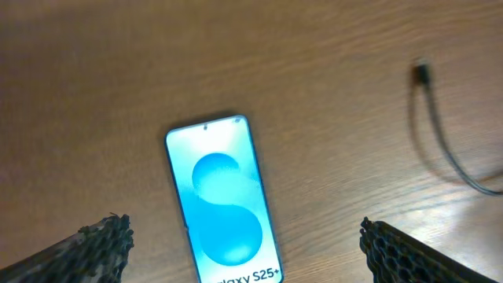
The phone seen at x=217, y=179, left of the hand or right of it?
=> left
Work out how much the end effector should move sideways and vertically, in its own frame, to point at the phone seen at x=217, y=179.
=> 3.0 cm left, 5.6 cm down
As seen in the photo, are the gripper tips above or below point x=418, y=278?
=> above
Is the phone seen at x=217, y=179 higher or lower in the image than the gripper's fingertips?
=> higher
